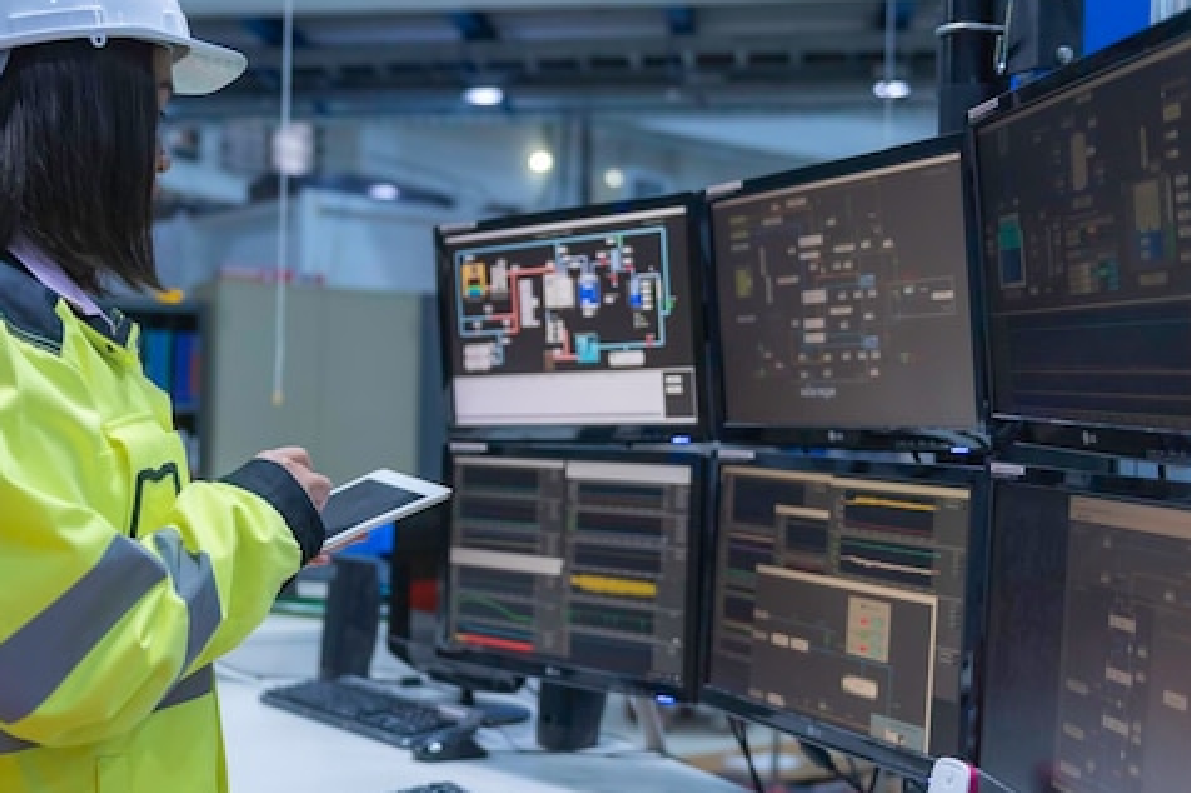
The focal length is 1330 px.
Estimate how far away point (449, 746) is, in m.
2.06
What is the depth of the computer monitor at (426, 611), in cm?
239.8
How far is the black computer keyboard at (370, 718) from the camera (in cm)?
228.5
